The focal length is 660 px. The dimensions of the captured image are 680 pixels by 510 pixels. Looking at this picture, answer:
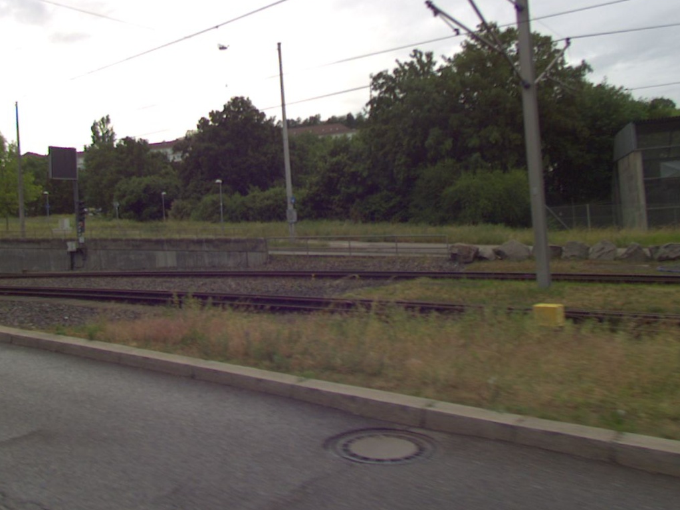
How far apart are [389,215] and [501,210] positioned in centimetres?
951

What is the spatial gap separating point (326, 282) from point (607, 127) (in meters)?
39.2

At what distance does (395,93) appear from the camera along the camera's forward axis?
5379cm

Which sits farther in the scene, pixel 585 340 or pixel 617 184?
pixel 617 184

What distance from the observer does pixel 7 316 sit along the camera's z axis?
36.9 ft

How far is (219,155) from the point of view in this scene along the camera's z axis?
213ft

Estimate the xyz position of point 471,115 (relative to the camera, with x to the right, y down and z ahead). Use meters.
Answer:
(9.14, -9.63, 48.26)

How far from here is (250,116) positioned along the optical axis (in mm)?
63542

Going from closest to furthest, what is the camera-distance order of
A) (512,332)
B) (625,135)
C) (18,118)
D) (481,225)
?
(512,332), (481,225), (625,135), (18,118)

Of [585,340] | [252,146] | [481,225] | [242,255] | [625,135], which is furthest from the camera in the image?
[252,146]

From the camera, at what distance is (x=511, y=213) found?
43.8 metres

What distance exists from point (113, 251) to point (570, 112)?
118ft

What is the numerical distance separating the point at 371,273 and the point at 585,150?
3589 cm

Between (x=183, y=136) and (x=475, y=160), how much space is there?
33.2m

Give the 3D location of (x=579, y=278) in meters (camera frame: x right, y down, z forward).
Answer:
(5.89, 0.55, 17.76)

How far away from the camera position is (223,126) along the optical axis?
65617 millimetres

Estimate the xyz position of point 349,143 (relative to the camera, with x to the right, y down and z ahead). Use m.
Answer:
(0.69, -9.01, 55.29)

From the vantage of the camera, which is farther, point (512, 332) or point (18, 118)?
point (18, 118)

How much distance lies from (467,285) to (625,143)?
3351cm

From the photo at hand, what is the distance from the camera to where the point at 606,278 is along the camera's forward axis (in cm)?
1786

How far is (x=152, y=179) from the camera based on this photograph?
7341 centimetres

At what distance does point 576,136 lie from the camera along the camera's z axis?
5405 cm

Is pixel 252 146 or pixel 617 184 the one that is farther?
pixel 252 146
